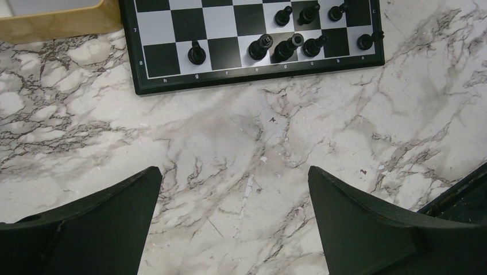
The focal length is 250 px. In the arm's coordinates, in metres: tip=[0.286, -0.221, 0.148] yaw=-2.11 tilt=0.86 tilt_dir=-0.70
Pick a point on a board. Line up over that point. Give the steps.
Board: pixel (225, 24)
Spot straight below the gripper: (217, 154)
Gap right in the picture: about 0.008 m
Gap up in the picture: about 0.135 m
Picture right, in the arm's axes = (cos(yaw), sin(yaw)) = (cos(-2.11), sin(-2.11)) = (-0.513, -0.858)
Picture up, in the arm's axes = (-sin(yaw), cos(yaw)) = (0.858, -0.513)
Move = gap right * picture right + gap up * picture up = 0.008 * (-0.513, -0.858) + 0.135 * (0.858, -0.513) = (0.112, -0.076) m
New position = tip + move = (0.286, -0.221) + (0.112, -0.076) = (0.398, -0.297) m
Distance to move = sqrt(0.112^2 + (-0.076)^2) = 0.135 m
Lined up already (within 0.02 m)? 0.135 >= 0.02, so no
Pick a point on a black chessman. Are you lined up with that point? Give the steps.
Black chessman: pixel (313, 45)
Spot straight below the gripper: (217, 154)
Gap right in the picture: about 0.100 m
Gap up in the picture: about 0.116 m
Picture right, in the arm's axes = (cos(yaw), sin(yaw)) = (cos(-2.11), sin(-2.11)) = (-0.513, -0.858)
Picture up, in the arm's axes = (-sin(yaw), cos(yaw)) = (0.858, -0.513)
Move = gap right * picture right + gap up * picture up = 0.100 * (-0.513, -0.858) + 0.116 * (0.858, -0.513) = (0.048, -0.145) m
New position = tip + move = (0.286, -0.221) + (0.048, -0.145) = (0.334, -0.366) m
Distance to move = sqrt(0.048^2 + (-0.145)^2) = 0.153 m
Lined up (within 0.02 m)? 0.153 >= 0.02, so no
